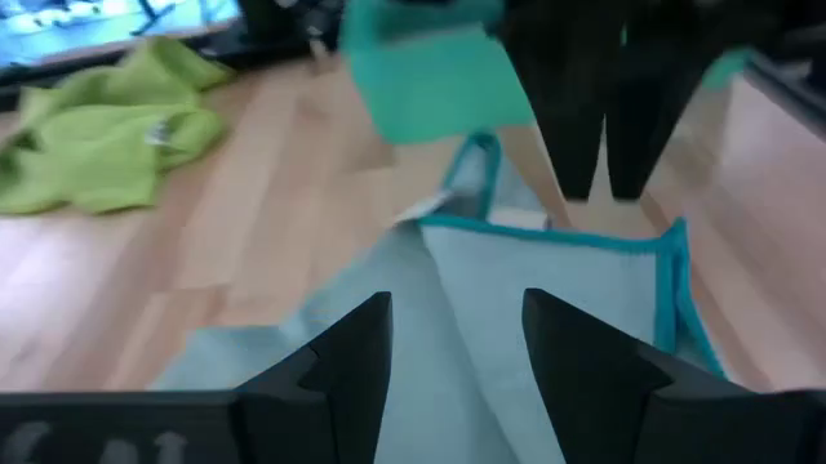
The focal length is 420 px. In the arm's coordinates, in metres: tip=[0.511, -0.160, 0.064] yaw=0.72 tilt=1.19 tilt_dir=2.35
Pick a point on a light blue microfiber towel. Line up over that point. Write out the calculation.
Light blue microfiber towel: pixel (457, 264)
Spot straight below the gripper: (471, 416)
Offset right in the picture: about 0.001 m
Offset up in the picture: about 0.059 m
Picture right, in the arm's axes = (cos(yaw), sin(yaw)) = (cos(0.72), sin(0.72)) = (0.752, 0.659)
Picture up, in the arm's axes = (-sin(yaw), cos(yaw)) = (-0.659, 0.752)
Move = offset right * picture right + offset up * picture up = 0.001 * (0.752, 0.659) + 0.059 * (-0.659, 0.752) = (-0.038, 0.045) m
Target = tip + move = (0.511, -0.160) + (-0.038, 0.045) = (0.473, -0.115) m
Length of the move = sqrt((-0.038)^2 + 0.045^2) = 0.059 m
Lined up already (within 0.02 m)? 0.059 >= 0.02, so no
